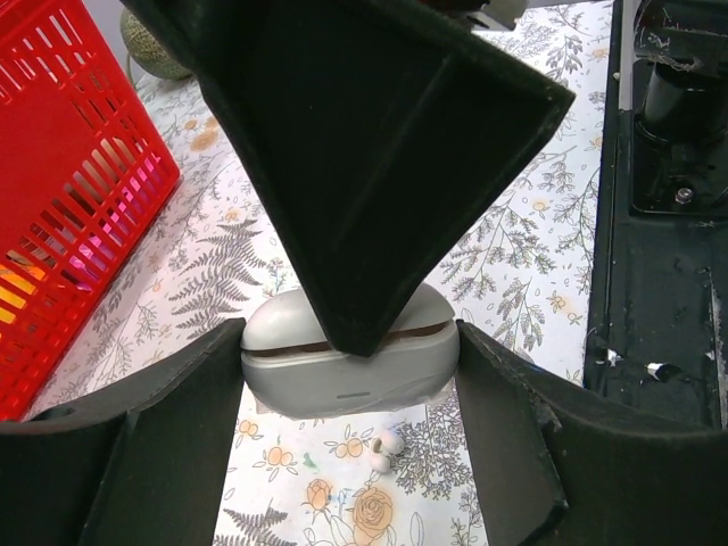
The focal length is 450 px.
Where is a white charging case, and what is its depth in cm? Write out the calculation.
Position in the image: (304, 380)
Edges: (243, 356), (459, 348)
Apparent size = √((459 − 243)² + (356 − 348)²) = 216 px
True size ≈ 6.3 cm
Distance from the camera = focal length × true size / apparent size = 450 × 6.3 / 216 = 13.1 cm
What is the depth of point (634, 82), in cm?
43.1
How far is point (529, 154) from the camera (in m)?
0.085
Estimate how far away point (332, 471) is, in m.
0.309
